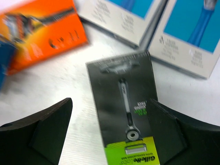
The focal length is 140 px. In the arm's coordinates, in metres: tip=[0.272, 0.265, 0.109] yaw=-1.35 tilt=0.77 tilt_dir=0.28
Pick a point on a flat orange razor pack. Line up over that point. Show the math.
Flat orange razor pack: at (41, 34)
Going straight down, the gripper lands at: (109, 90)
Error right in the picture ≈ -0.120 m
Error up in the picture ≈ 0.092 m
Picture right, in the arm's axes = (cos(yaw), sin(yaw)) = (cos(-1.35), sin(-1.35)) = (0.219, -0.976)
Picture up, in the arm's axes = (-sin(yaw), cos(yaw)) = (0.976, 0.219)
Move = error right * picture right + error up * picture up = -0.120 * (0.219, -0.976) + 0.092 * (0.976, 0.219) = (0.064, 0.137) m
Target = tip + move = (0.272, 0.265) + (0.064, 0.137) = (0.336, 0.402) m
Length of the move = sqrt(0.064^2 + 0.137^2) = 0.151 m
Already lined up (within 0.02 m)? 0.151 >= 0.02, so no
